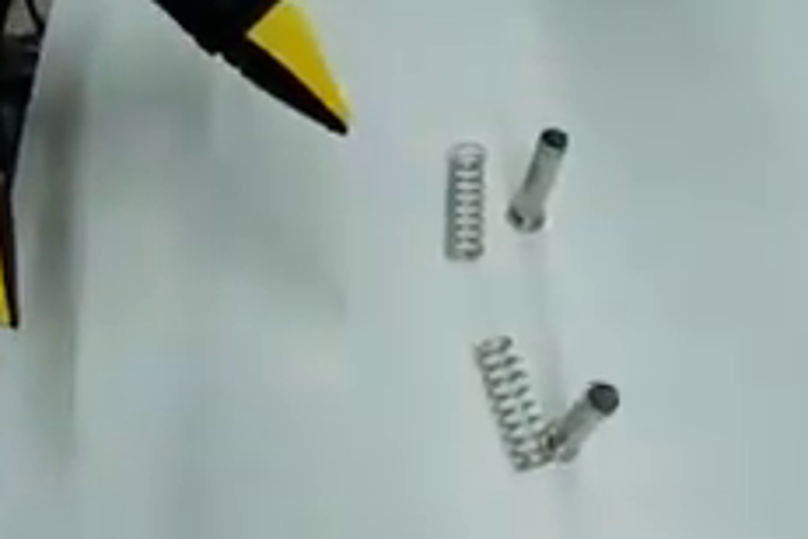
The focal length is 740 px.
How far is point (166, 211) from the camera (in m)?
0.304
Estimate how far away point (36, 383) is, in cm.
27.1
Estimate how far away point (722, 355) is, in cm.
30.4
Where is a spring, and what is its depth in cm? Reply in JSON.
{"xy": [498, 362], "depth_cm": 29.1}
